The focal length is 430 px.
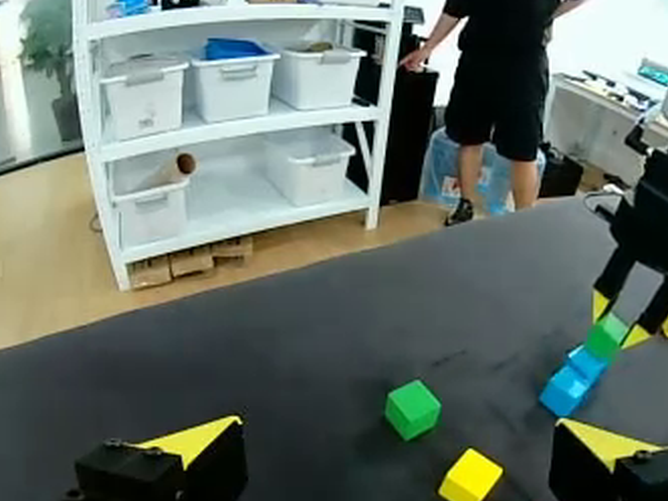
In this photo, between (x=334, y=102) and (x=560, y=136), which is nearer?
(x=334, y=102)

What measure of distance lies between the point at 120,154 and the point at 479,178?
1645 mm

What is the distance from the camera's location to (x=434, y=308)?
42.9cm

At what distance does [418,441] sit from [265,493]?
0.404ft

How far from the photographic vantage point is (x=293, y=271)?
467 millimetres

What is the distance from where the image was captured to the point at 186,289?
1506 mm

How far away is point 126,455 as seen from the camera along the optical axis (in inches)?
2.88

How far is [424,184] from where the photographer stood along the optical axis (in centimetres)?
214.3

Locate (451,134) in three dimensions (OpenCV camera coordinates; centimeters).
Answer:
(49.6, -50.9, 174.9)

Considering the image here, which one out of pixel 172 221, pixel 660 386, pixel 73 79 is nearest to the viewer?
pixel 660 386

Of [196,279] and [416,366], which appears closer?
[416,366]

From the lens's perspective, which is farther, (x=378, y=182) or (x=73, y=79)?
(x=73, y=79)

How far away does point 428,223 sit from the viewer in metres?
1.971

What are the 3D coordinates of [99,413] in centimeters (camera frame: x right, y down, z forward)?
(-19.9, 12.9, 29.5)

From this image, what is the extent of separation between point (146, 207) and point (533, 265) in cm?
128.9

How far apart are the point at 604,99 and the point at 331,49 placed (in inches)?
63.99

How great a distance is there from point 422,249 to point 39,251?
187.3 cm

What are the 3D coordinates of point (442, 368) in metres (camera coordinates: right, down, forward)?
(0.096, 0.106, 0.362)

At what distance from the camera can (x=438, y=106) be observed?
7.185 ft

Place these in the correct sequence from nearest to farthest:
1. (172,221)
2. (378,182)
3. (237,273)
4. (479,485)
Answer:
1. (479,485)
2. (172,221)
3. (237,273)
4. (378,182)

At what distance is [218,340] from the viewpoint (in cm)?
37.7

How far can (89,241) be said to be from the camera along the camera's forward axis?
1731 millimetres

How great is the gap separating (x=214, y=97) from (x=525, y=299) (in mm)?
1202
